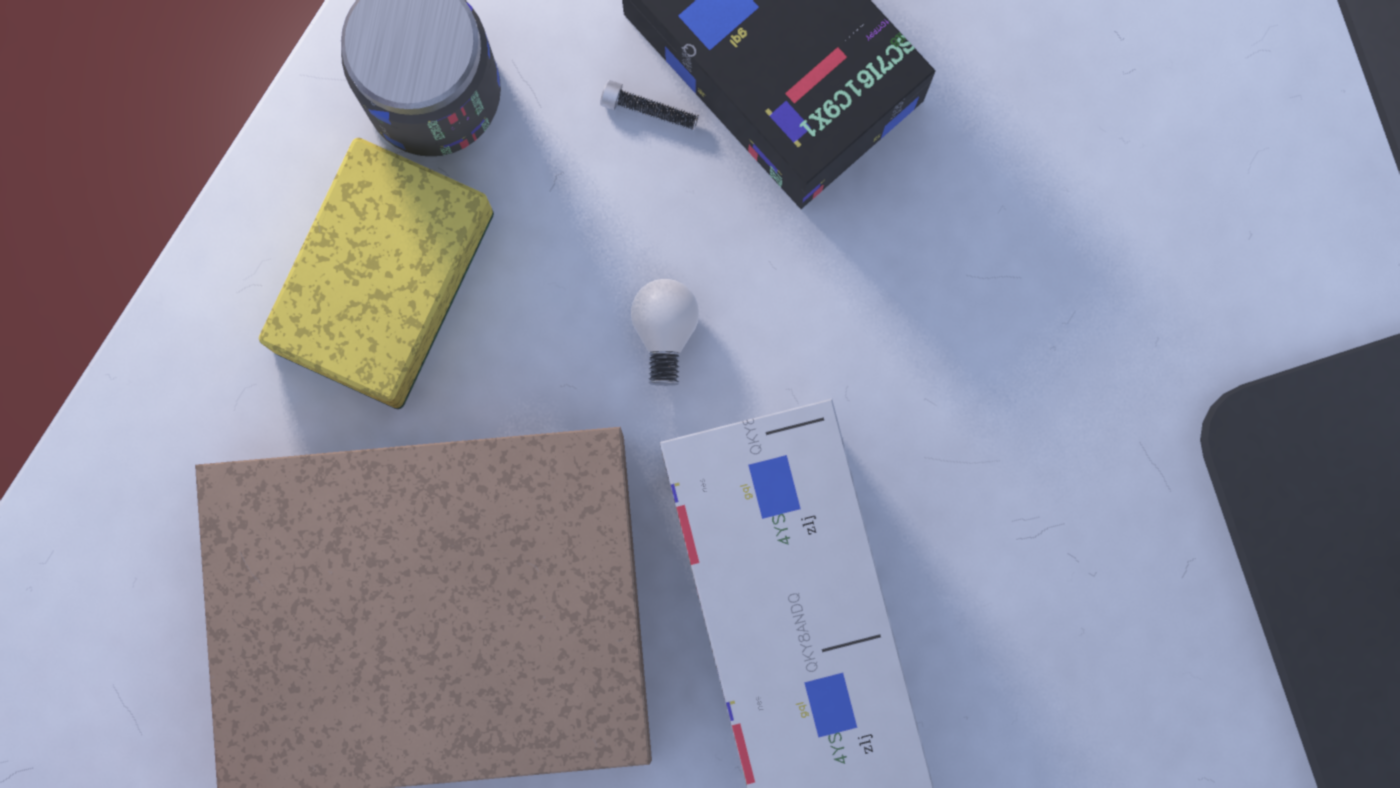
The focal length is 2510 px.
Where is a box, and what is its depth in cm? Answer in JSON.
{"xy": [423, 613], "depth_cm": 106.5}
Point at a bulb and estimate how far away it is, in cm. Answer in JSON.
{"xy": [664, 325], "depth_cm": 110.1}
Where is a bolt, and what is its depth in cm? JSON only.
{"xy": [645, 106], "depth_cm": 113.1}
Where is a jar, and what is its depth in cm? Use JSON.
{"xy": [421, 72], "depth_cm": 104.6}
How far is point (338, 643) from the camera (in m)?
1.06
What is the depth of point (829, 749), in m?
1.04
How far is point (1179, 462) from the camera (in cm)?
112.3
